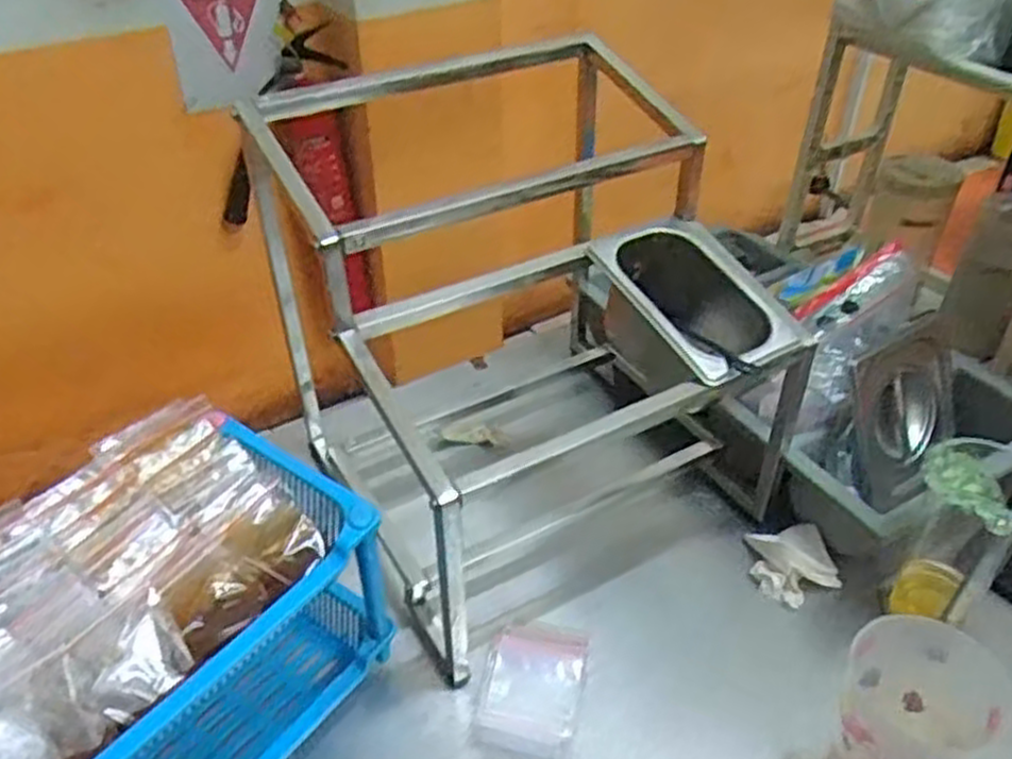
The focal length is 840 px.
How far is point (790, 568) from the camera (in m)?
0.793
